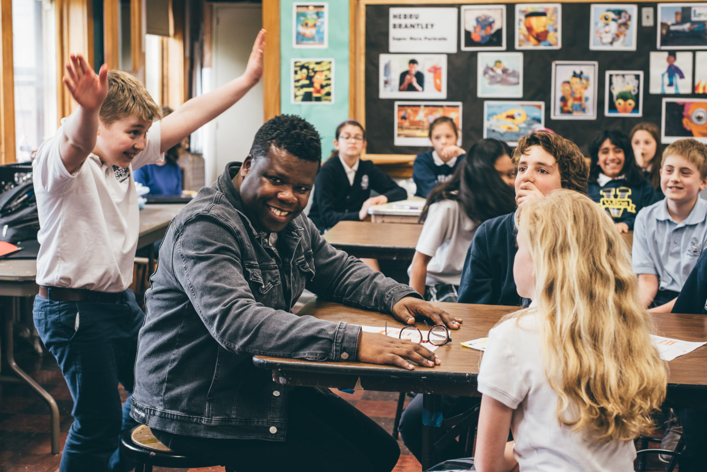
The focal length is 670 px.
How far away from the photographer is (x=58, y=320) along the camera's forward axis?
6.42 feet

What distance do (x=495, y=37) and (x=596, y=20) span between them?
798 millimetres

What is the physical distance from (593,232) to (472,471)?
0.58 m

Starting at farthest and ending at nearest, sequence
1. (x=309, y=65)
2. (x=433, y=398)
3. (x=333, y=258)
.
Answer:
(x=309, y=65)
(x=333, y=258)
(x=433, y=398)

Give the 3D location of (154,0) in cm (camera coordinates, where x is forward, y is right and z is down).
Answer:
(630, -187, -221)

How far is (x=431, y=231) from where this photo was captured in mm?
2828

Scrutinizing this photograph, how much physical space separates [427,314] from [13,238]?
2.20 metres

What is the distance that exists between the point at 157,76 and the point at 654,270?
6095 millimetres

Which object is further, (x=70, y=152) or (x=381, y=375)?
(x=70, y=152)

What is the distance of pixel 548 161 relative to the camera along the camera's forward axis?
7.46 ft

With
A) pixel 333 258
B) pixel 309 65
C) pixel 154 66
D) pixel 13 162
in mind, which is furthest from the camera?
pixel 154 66

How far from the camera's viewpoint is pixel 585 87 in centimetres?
544

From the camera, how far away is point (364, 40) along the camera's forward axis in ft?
18.1

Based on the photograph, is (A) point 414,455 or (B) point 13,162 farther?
(B) point 13,162

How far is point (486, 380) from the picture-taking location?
1.22 metres

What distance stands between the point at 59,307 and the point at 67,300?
3 centimetres

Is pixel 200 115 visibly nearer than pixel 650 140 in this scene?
Yes

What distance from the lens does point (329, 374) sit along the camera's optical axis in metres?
1.47

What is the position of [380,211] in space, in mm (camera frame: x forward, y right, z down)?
(4398, 180, -162)

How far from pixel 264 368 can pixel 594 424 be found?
0.69 metres

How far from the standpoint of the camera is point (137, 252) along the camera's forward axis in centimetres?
497

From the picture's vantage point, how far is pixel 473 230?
9.32 ft

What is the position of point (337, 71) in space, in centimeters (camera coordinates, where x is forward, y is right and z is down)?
(552, -13, -135)
